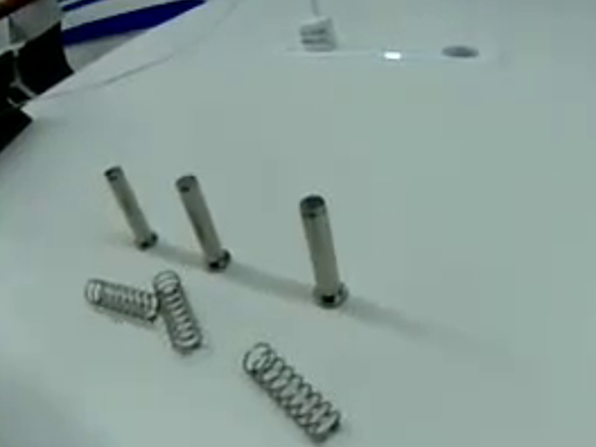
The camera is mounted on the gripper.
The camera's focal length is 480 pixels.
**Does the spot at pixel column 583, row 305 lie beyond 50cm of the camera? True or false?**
false

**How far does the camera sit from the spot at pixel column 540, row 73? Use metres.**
0.409

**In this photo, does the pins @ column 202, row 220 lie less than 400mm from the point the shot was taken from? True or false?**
true

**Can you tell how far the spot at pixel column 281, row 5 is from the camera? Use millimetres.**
828

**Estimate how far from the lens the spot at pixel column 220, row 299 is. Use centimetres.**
24.9

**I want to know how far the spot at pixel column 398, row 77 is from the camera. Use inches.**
17.5

